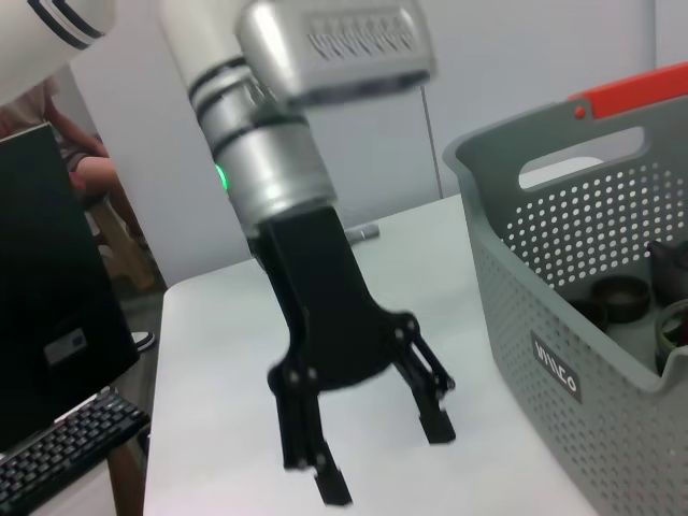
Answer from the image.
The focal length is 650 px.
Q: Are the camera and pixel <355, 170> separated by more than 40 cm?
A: Yes
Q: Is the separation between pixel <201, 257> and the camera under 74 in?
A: Yes
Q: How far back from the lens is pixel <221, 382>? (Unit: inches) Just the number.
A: 24.9
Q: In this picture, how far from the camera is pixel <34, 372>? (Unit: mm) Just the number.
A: 814
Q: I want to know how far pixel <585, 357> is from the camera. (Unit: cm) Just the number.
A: 34.1
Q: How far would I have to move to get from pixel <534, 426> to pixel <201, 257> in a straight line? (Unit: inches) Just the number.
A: 20.7
